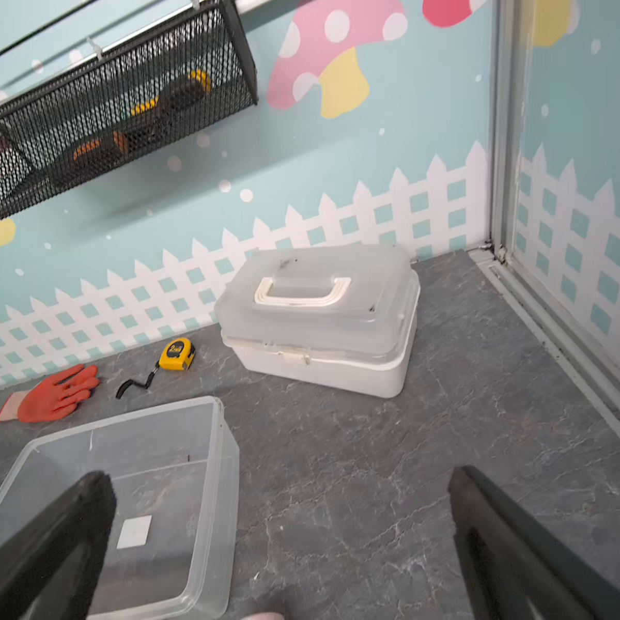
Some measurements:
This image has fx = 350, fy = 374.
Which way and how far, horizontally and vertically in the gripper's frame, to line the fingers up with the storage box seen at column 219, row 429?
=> 7.0cm left, 21.2cm down
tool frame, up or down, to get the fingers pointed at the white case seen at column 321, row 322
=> Down
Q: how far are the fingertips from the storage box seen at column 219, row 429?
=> 32.2cm
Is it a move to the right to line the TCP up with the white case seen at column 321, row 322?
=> Yes
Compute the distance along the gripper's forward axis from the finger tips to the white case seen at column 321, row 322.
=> 30.0cm
